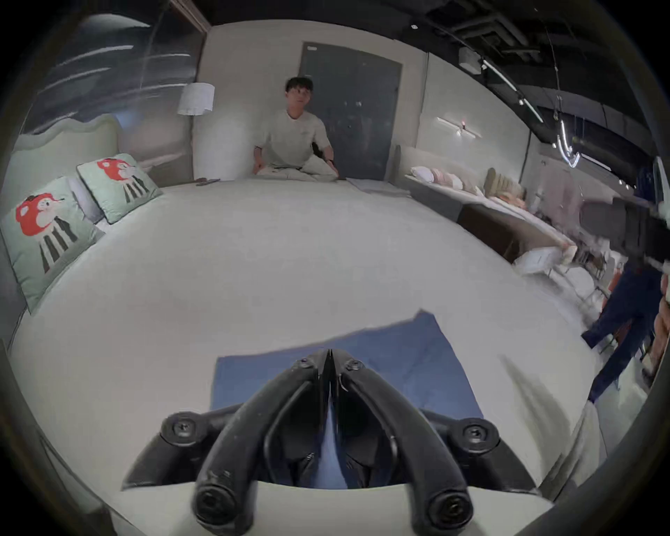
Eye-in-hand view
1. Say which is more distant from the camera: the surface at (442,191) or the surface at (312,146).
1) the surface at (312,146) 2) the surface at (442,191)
2) the surface at (442,191)
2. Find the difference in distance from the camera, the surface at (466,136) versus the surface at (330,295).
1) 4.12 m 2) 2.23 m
2) 2.23 m
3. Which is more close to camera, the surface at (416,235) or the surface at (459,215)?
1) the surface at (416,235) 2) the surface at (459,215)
1) the surface at (416,235)
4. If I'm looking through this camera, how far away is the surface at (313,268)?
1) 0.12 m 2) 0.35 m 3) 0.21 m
2) 0.35 m
